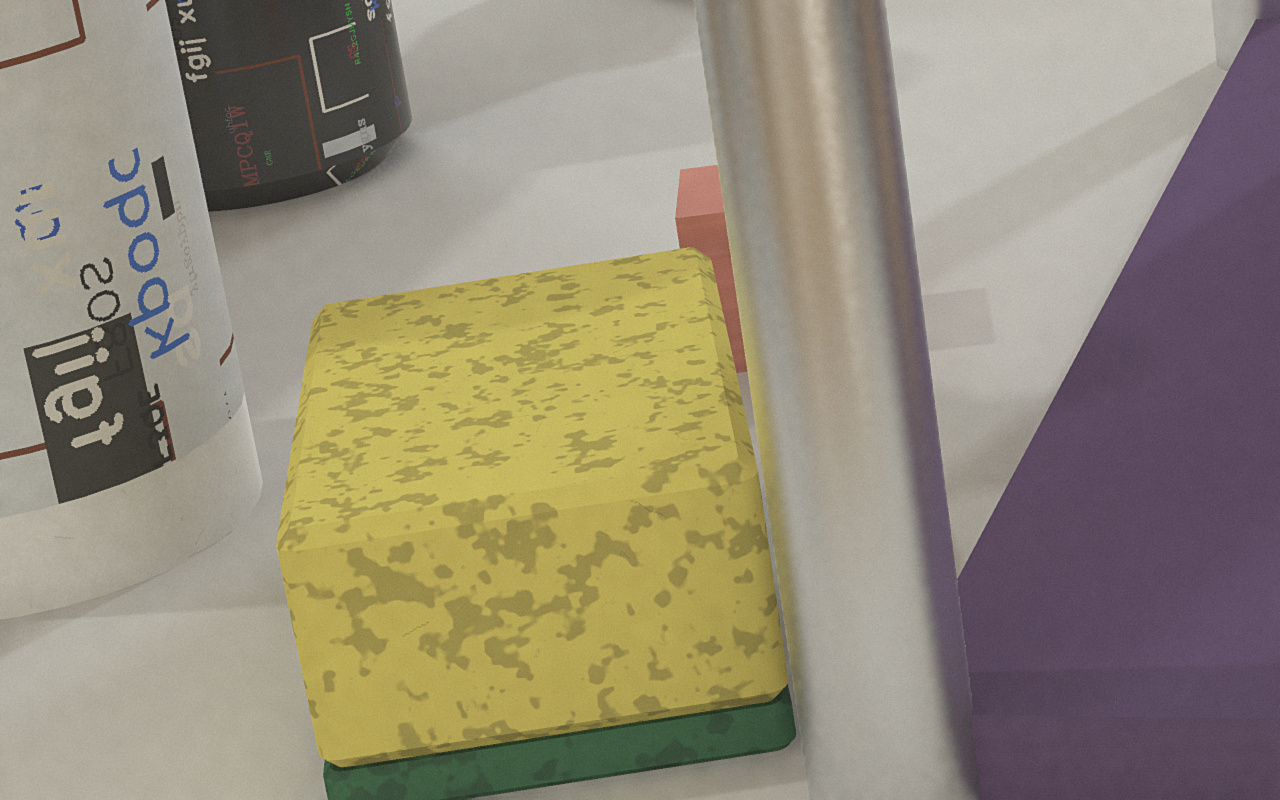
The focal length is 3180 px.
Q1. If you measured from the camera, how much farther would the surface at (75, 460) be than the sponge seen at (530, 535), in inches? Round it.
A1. ~3 in.

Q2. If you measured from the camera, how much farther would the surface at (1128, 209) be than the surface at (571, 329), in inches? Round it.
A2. ~5 in.

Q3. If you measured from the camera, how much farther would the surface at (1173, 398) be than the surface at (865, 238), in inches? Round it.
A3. ~4 in.

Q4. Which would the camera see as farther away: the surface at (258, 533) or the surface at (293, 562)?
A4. The surface at (258, 533).

